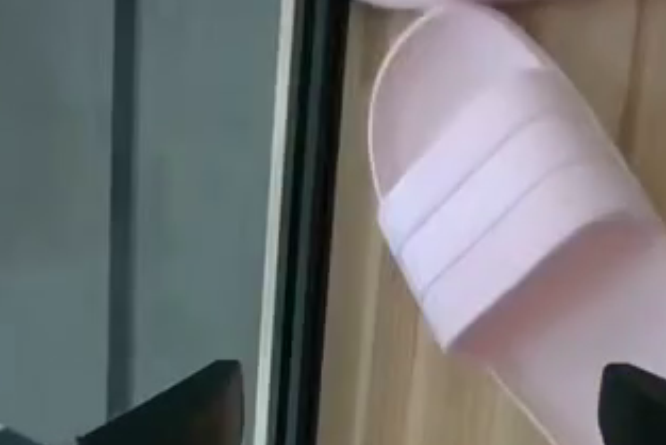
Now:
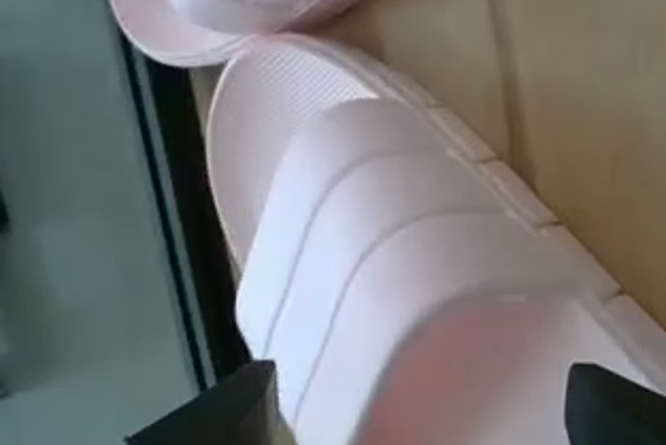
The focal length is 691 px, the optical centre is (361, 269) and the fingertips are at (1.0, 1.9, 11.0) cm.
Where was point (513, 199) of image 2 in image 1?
[626, 169]
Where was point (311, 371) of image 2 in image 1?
[454, 259]
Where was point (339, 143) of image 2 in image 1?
[530, 97]
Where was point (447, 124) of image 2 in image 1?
[587, 106]
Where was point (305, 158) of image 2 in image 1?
[500, 101]
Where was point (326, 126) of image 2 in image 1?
[522, 82]
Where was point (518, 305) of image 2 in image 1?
[626, 232]
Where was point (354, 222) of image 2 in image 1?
[538, 155]
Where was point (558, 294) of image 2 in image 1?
[654, 231]
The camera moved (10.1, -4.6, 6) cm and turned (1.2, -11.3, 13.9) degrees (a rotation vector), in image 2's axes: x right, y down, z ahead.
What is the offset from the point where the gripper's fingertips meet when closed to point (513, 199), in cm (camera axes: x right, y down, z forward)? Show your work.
Match in image 1: (626, 169)
Lens distortion: small
Without the rotation = (626, 169) rotated by (-1.2, 11.3, -13.9) degrees = (760, 91)
Shift in x = 760 − 513 = 247 px
Pixels from centre = 760 − 361 = 399 px
Depth = (focal length × move right − pixels from centre × move ahead) / shift = (691 × 10.1 − 399 × 6) / 247 = (6979.1 − 2394) / 247 = 4585.1 / 247 = 18.6 cm
Right of the camera = (x − centre x) × depth / focal length = (513 − 361) × 18.6 / 691 = 4.1 cm
Down from the camera = (y − centre y) × depth / focal length = (199 − 269) × 18.6 / 691 = -1.9 cm
Offset = (right, down, depth) − fingertips = (4.1, -1.9, 18.6) − (1.0, 1.9, 11.0) = (3.1, -3.8, 7.6) cm
Between the fingers? no
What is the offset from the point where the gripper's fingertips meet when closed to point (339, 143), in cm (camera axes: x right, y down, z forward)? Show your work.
Match in image 1: (530, 97)
Lens distortion: small
Without the rotation = (530, 97) rotated by (-1.2, 11.3, -13.9) degrees = (632, 47)
Shift in x = 632 − 339 = 293 px
Pixels from centre = 632 − 361 = 271 px
Depth = (focal length × move right − pixels from centre × move ahead) / shift = (691 × 10.1 − 271 × 6) / 293 = (6979.1 − 1626) / 293 = 5353.1 / 293 = 18.3 cm
Right of the camera = (x − centre x) × depth / focal length = (339 − 361) × 18.3 / 691 = -0.6 cm
Down from the camera = (y − centre y) × depth / focal length = (143 − 269) × 18.3 / 691 = -3.3 cm
Offset = (right, down, depth) − fingertips = (-0.6, -3.3, 18.3) − (1.0, 1.9, 11.0) = (-1.6, -5.2, 7.3) cm
Between the fingers? no
